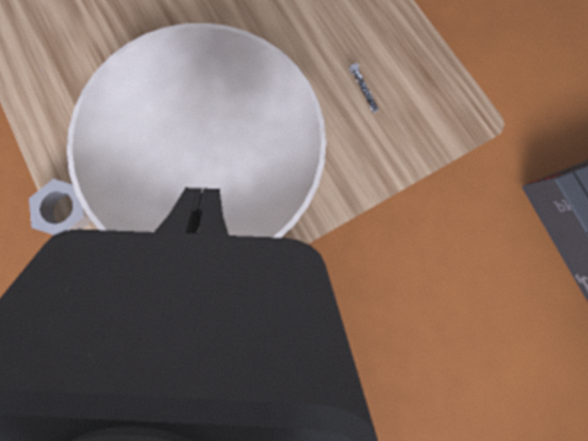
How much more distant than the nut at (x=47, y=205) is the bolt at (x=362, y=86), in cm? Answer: 4.7 cm
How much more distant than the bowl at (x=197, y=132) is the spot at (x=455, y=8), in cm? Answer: 4.7 cm
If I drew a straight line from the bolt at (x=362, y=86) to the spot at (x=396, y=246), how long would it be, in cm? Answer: 11.1 cm
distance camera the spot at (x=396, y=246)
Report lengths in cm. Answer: 25.0 cm
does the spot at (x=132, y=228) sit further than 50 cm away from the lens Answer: No
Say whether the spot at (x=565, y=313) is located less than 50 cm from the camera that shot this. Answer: Yes
